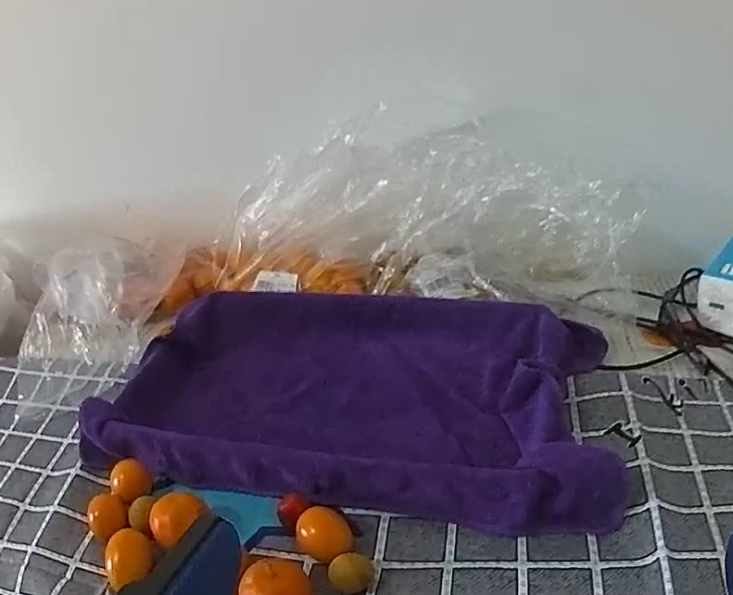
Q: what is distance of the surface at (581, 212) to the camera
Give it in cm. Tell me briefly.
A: From where the picture was taken, the surface at (581, 212) is about 48.8 centimeters away.
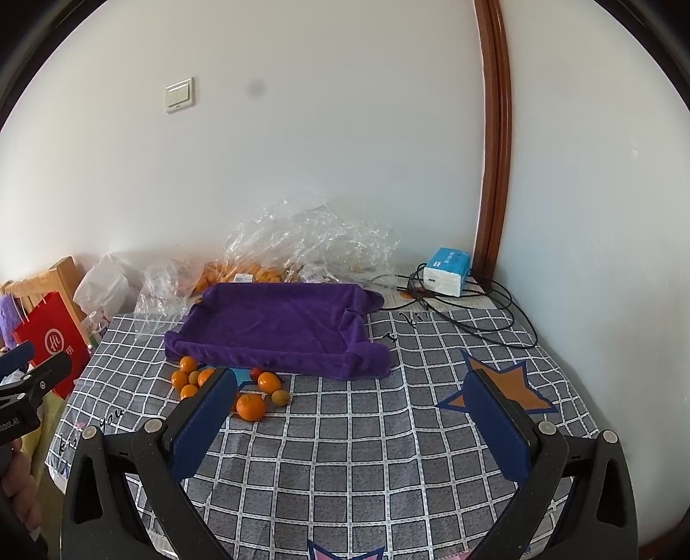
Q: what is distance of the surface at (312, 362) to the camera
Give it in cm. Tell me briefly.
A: From where the picture was taken, the surface at (312, 362) is about 38.6 centimeters away.
